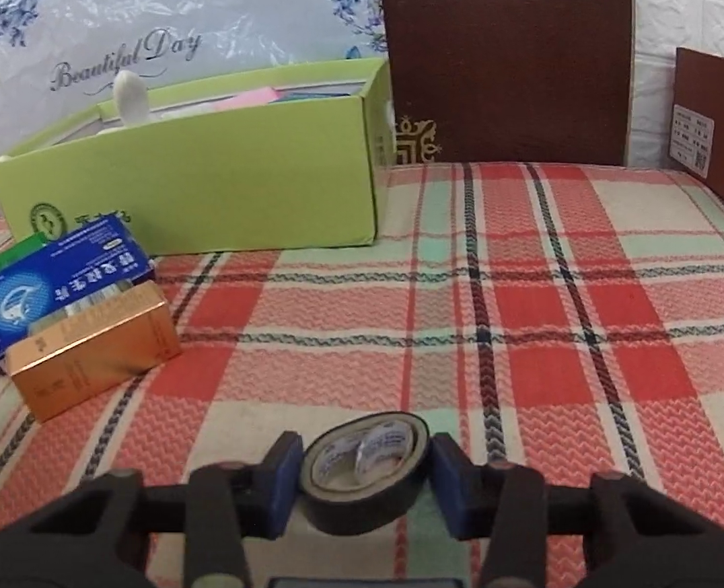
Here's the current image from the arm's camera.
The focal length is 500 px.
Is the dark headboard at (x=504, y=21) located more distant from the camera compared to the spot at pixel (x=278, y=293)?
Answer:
Yes.
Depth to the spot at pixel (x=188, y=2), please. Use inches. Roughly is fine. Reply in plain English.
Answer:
In camera coordinates, the spot at pixel (x=188, y=2) has a depth of 14 in.
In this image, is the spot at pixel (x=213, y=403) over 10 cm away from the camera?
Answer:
Yes.
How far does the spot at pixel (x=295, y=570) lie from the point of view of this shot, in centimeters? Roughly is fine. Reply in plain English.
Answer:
The range from the camera to the spot at pixel (x=295, y=570) is 13 cm.
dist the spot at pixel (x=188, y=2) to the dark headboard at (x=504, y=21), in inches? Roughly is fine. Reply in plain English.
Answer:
Measured point to point, the spot at pixel (x=188, y=2) and the dark headboard at (x=504, y=21) are 10 in apart.
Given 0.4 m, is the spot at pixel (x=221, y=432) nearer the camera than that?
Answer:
Yes.
